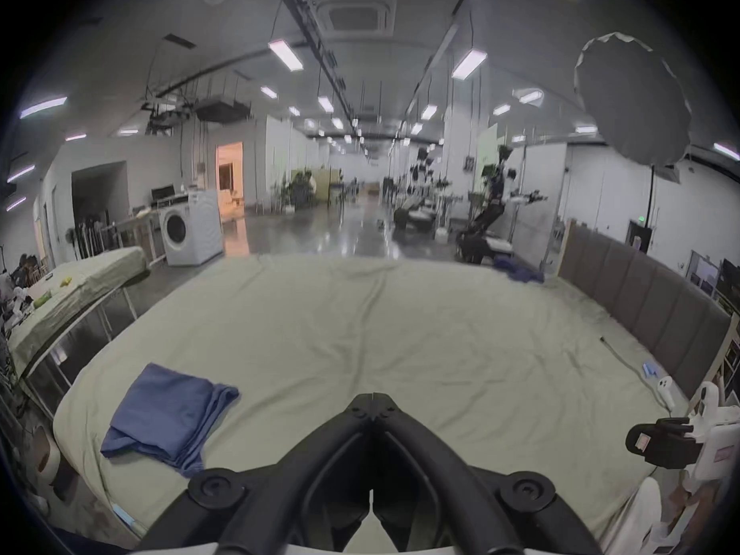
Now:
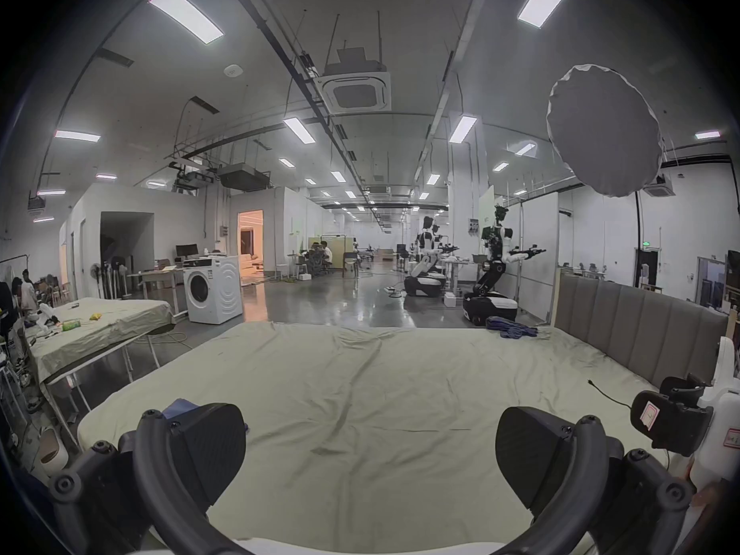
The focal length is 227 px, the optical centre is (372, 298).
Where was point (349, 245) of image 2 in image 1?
[335, 176]
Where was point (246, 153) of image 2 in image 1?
[225, 83]
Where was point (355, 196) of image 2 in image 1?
[342, 126]
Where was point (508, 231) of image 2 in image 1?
[511, 171]
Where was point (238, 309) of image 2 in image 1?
[218, 246]
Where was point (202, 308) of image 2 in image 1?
[180, 250]
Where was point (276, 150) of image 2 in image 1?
[258, 79]
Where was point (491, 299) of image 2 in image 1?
[486, 239]
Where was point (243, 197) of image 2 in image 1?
[222, 130]
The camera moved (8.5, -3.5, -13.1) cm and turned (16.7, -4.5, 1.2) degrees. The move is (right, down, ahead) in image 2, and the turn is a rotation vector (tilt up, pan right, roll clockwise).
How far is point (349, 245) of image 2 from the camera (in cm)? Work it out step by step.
Same point in image 1: (335, 176)
Lens distortion: too large to triangulate
Depth by eye ≈ 723.9 cm
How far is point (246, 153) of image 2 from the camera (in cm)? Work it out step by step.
Same point in image 1: (225, 83)
Lens distortion: too large to triangulate
Depth by eye ≈ 564.1 cm
